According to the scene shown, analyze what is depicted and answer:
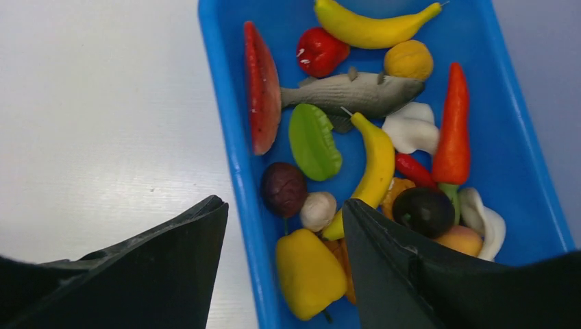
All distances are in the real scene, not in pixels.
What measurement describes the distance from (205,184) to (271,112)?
0.405 feet

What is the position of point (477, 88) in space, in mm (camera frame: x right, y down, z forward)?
(217, -85, 335)

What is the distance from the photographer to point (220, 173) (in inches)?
14.89

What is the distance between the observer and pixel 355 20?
1.146 ft

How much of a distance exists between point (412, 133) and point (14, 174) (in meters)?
0.489

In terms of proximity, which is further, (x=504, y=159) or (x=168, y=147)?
(x=168, y=147)

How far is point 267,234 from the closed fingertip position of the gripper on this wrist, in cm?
14.4

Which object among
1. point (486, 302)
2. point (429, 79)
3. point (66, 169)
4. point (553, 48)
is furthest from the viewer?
point (553, 48)

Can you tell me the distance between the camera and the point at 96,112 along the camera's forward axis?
14.54 inches

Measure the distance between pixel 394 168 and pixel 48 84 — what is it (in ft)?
1.486

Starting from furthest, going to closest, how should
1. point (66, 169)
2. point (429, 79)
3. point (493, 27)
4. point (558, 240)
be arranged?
1. point (429, 79)
2. point (66, 169)
3. point (493, 27)
4. point (558, 240)

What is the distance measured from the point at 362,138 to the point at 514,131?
0.165 m

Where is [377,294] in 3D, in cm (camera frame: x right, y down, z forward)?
(2.9, 4.2, 9.4)

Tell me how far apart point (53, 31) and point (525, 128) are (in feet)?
1.862

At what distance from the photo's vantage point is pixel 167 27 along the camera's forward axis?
15.69 inches

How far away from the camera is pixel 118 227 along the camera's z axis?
352 mm

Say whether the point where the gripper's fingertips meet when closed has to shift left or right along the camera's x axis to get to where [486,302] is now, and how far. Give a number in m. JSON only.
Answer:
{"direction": "right", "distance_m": 0.035}

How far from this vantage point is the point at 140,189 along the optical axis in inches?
14.25

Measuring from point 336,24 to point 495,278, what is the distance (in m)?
0.344

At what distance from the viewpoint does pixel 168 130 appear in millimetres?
378

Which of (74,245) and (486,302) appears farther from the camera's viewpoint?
(74,245)

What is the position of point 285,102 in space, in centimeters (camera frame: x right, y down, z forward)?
(-0.4, -7.8, 38.2)

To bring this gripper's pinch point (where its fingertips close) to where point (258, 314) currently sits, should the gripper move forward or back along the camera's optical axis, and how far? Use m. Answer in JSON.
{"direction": "forward", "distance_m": 0.095}

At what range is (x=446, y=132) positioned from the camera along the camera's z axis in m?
0.351

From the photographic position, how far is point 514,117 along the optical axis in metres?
0.302

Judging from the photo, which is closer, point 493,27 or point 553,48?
point 493,27

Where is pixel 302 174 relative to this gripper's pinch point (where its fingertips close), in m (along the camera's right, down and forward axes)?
(0.019, -0.005, 0.196)
